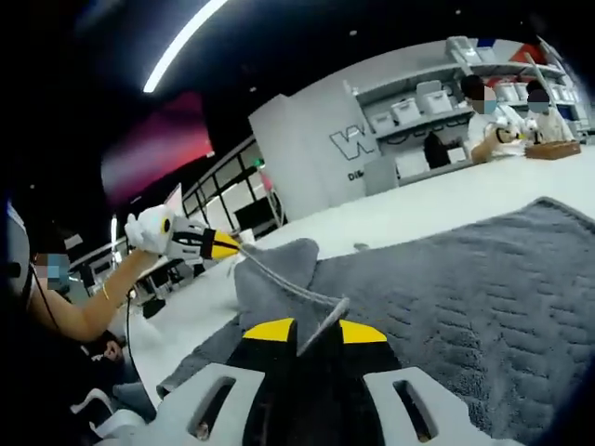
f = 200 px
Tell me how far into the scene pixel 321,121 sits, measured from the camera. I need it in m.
Depth: 2.52 m.

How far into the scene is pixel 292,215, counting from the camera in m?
It's roughly 3.04 m from the lens.

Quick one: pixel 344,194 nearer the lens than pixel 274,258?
no

